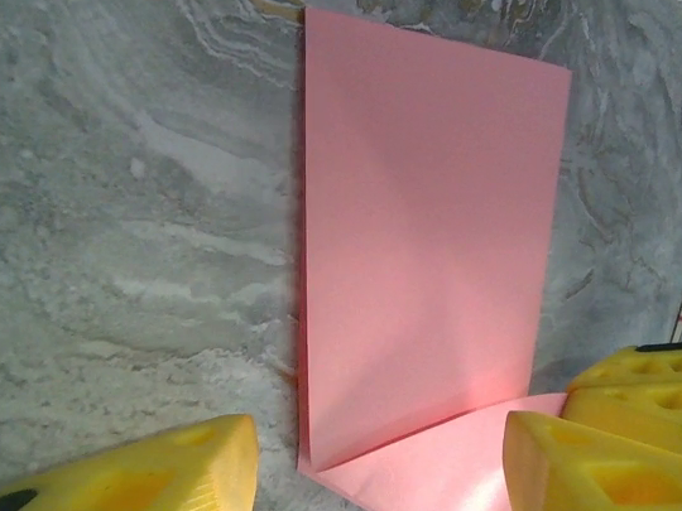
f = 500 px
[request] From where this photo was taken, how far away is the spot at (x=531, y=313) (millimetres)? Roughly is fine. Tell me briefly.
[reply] Maybe 176 millimeters.
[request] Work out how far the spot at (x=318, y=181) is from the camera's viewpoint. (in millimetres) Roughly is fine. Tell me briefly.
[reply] Looks like 104 millimeters.
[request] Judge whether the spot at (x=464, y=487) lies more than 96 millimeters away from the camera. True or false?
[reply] True
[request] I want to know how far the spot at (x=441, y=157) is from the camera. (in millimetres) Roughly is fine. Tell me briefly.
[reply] Looks like 127 millimeters.
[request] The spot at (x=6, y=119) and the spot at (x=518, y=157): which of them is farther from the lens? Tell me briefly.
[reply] The more distant is the spot at (x=518, y=157).
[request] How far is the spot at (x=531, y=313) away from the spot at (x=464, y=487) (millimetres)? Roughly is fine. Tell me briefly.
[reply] The distance is about 65 millimeters.
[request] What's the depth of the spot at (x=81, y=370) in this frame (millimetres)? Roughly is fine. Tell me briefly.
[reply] Roughly 83 millimeters from the viewpoint.
